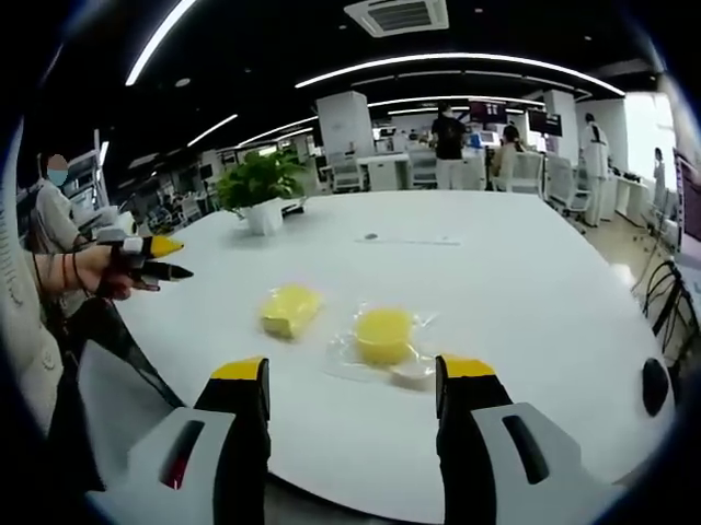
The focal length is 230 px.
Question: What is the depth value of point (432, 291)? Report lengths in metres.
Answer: I'd estimate 0.406 metres.

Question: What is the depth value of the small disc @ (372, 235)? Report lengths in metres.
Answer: I'd estimate 0.680 metres.

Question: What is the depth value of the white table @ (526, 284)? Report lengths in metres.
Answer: I'd estimate 0.354 metres.

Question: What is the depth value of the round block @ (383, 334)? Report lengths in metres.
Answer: I'd estimate 0.290 metres.

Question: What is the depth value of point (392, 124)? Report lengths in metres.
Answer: I'd estimate 5.305 metres.

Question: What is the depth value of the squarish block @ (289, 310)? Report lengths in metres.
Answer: I'd estimate 0.363 metres.

